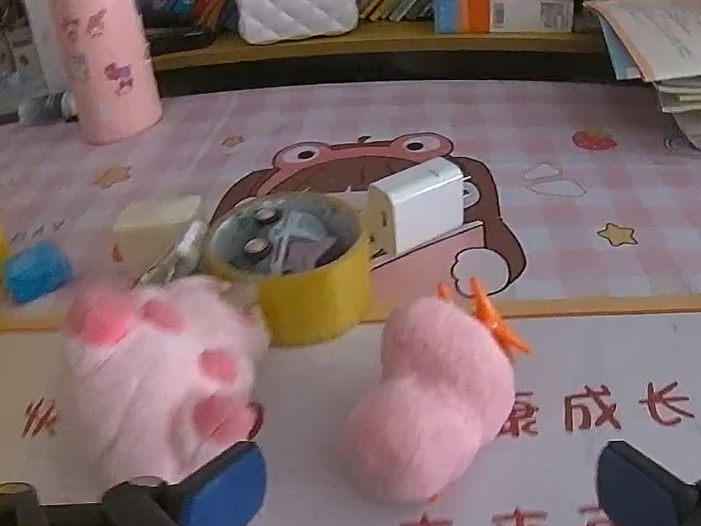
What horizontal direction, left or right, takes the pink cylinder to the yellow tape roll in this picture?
right

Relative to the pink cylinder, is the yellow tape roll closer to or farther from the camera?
closer

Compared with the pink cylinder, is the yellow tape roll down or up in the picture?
down

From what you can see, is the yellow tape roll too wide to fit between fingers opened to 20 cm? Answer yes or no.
no

